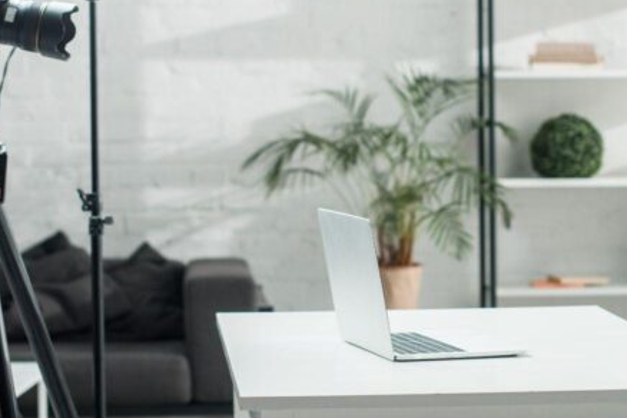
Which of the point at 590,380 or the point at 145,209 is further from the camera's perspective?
the point at 145,209

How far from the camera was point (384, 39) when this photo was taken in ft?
16.9

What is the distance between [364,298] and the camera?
209 cm

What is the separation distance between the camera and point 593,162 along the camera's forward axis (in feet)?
16.1

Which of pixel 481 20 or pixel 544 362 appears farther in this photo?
pixel 481 20

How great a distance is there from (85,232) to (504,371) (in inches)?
131

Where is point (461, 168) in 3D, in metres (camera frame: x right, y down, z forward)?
(0.49, -0.13, 4.76)

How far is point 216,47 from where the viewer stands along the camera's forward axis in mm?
5133

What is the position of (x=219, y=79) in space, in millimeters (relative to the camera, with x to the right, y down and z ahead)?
(-330, -456, 5135)

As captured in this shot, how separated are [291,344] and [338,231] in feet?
0.68

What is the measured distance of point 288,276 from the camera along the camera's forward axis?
17.0 feet

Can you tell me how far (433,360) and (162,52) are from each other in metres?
3.23

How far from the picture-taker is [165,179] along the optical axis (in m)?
5.14

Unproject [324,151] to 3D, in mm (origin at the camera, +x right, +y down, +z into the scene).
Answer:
(38, -203, 5085)

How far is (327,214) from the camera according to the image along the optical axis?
219 centimetres

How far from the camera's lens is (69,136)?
513 centimetres

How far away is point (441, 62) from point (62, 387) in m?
3.09

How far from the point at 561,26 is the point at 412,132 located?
0.68 metres

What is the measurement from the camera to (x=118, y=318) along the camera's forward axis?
15.1ft

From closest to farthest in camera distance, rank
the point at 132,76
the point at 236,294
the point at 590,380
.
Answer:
the point at 590,380 → the point at 236,294 → the point at 132,76

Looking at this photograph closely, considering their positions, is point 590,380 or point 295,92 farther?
point 295,92

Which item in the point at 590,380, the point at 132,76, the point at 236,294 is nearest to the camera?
the point at 590,380

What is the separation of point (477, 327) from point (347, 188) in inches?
109
